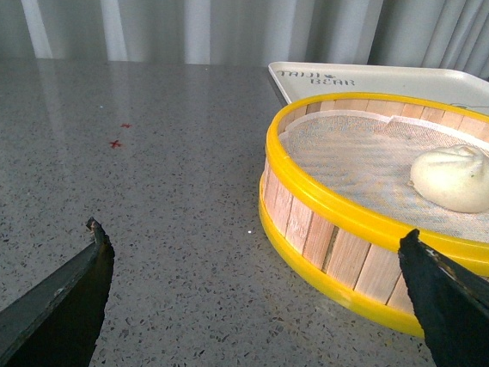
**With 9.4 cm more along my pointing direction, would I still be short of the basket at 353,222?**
No

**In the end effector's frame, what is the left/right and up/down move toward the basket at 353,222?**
2.3 in right and 1.7 in down

